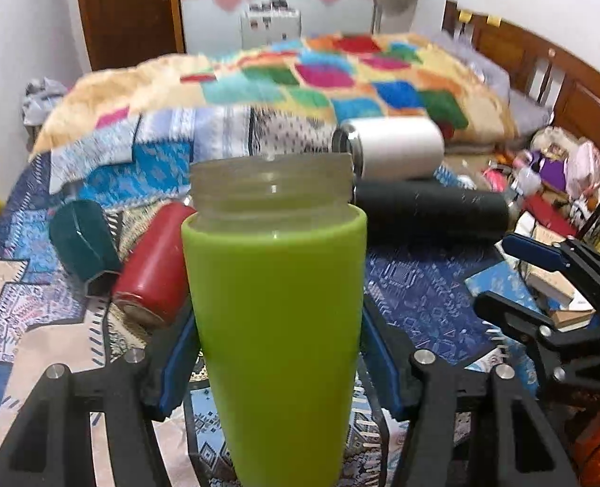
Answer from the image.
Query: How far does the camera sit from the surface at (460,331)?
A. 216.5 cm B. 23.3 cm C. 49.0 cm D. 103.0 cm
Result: B
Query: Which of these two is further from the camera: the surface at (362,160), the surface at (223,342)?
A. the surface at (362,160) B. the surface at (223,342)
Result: A
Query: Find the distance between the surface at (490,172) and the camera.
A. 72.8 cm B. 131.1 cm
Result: A
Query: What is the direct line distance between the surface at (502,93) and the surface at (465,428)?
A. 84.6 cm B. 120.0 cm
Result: B
